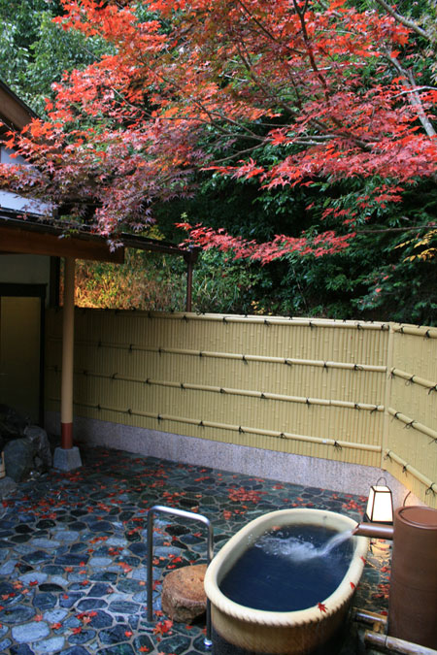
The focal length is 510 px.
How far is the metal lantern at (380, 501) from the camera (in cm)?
449.2
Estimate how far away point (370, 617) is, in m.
3.518
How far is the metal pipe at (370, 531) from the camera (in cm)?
356.1
